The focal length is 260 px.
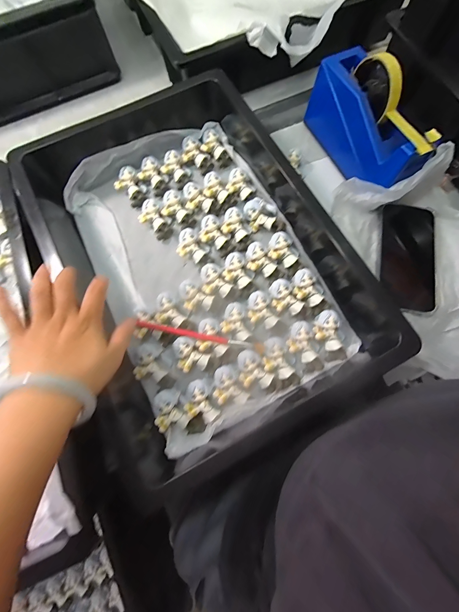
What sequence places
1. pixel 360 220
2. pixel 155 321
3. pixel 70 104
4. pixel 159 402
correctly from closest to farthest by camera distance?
1. pixel 159 402
2. pixel 155 321
3. pixel 360 220
4. pixel 70 104

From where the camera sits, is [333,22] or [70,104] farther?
[70,104]

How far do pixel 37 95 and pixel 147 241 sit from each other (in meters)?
0.327

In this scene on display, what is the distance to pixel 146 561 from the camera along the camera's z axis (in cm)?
64.8

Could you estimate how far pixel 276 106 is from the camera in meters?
0.460

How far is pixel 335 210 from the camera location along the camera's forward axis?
358 millimetres

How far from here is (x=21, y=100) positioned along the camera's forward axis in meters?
0.435

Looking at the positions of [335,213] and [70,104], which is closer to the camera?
[335,213]

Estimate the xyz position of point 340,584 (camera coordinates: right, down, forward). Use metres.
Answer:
(0.053, 0.133, 0.130)

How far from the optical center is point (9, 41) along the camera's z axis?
14.83 inches

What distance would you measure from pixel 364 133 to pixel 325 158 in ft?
0.246

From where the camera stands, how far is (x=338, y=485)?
0.173 metres

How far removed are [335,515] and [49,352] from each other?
0.754 ft

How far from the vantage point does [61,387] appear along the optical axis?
0.650 feet

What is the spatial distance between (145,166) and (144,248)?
127 mm

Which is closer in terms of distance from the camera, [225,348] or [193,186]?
[225,348]

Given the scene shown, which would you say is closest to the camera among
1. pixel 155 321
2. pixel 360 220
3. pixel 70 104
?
pixel 155 321

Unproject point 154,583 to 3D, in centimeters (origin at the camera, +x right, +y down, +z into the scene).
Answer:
(-17.3, 64.2, 63.3)

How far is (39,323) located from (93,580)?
61.9 cm

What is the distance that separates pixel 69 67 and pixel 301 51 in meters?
0.372

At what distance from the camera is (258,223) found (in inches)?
14.88

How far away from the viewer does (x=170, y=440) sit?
30.0 centimetres

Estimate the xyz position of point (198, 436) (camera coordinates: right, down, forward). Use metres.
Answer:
(-0.036, 0.149, 0.309)
